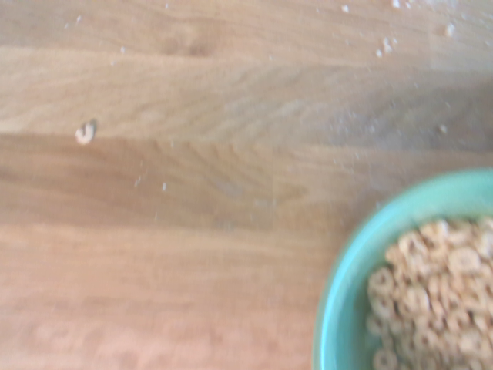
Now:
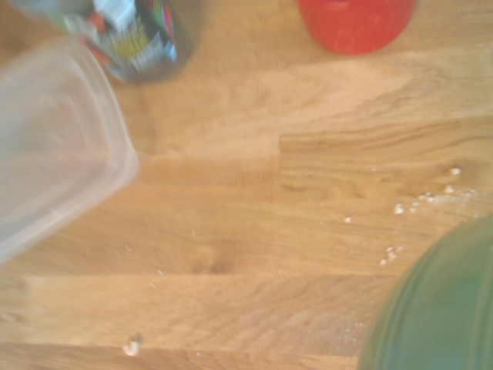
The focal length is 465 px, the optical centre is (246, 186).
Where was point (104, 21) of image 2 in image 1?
out of view
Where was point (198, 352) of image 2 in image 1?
[172, 142]
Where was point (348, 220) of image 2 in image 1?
[346, 9]
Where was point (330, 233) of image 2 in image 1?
[326, 22]
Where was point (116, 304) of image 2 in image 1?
[60, 83]
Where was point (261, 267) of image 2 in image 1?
[249, 53]
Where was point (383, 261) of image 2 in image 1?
[378, 53]
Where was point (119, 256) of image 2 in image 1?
[63, 27]
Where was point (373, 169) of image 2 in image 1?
out of view
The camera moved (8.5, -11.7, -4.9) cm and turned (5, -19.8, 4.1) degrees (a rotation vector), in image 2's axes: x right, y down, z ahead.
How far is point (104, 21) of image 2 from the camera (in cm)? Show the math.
Same point in image 1: out of view, so can't triangulate
Estimated depth ≈ 29.5 cm
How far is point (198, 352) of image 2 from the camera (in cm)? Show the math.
Same point in image 1: (172, 142)
Lens distortion: small
With the camera's turn undone = (172, 142) rotated by (-5, 19.8, -4.1) degrees = (333, 183)
Shift in y = 183 - 352 = -169 px
Pixels from centre = 183 - 186 = -3 px
Depth = (focal length · move down - pixels from centre · move ahead) / shift = (465 · (-11.7) - (-3) · (-4.9)) / (-169) = (-5440.5 - 14.7) / (-169) = -5455.2 / (-169) = 32.3 cm
